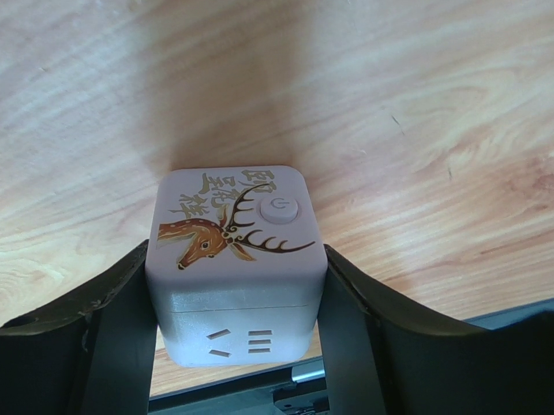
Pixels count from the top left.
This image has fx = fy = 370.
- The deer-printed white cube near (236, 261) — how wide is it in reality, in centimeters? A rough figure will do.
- 5 cm, roughly.
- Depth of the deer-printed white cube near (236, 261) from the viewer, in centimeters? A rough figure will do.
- It's roughly 11 cm from the lens.
